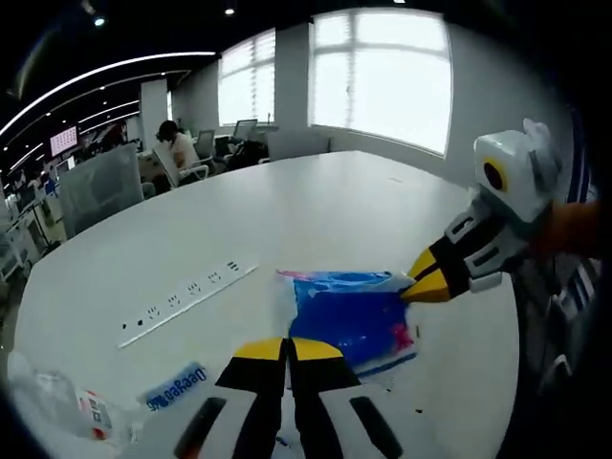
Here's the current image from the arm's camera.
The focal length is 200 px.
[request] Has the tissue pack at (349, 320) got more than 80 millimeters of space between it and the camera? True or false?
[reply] True.
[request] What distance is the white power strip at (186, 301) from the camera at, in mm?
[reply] 293 millimeters.
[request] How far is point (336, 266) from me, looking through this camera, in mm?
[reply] 380 millimeters.
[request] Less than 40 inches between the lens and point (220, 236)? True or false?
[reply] True.
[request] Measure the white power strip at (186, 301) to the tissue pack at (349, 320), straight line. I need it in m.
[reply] 0.271 meters.
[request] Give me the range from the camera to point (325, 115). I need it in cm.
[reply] 238.5 centimeters.
